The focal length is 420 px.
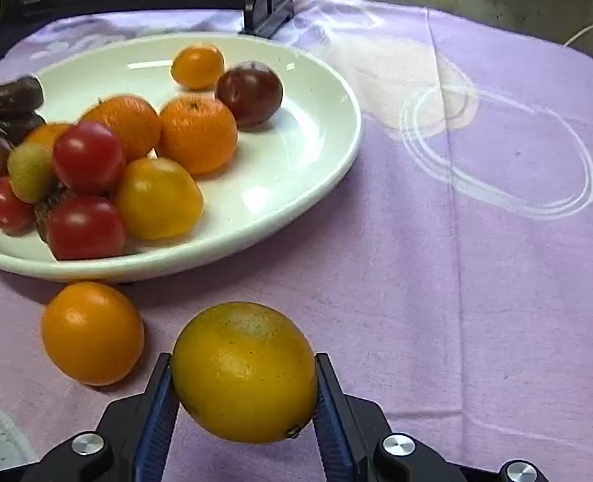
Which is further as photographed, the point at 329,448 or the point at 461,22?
the point at 461,22

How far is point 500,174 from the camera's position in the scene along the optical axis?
0.775 ft

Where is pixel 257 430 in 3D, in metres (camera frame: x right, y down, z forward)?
(-0.009, 0.046, 0.096)

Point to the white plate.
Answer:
(298, 176)

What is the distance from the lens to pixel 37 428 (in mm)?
127

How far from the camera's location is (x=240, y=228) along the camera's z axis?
0.15 metres

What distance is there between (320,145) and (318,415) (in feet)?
0.53

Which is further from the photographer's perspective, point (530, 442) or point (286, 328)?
point (530, 442)

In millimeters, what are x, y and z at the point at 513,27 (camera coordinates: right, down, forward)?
(532, -507, 824)

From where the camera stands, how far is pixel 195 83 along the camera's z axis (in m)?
0.28

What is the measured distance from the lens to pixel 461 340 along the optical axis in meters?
0.17

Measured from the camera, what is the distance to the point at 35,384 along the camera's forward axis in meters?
0.14

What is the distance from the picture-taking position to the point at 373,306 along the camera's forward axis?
176mm

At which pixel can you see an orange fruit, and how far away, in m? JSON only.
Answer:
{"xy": [92, 334], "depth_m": 0.126}

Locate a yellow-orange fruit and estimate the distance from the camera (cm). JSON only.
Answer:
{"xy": [245, 371], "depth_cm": 9.6}

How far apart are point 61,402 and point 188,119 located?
14.3 cm

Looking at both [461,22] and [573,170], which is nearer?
[573,170]

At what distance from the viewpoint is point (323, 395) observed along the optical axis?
0.332ft

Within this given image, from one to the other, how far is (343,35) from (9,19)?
1.377 feet

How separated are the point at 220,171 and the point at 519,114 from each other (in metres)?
0.23
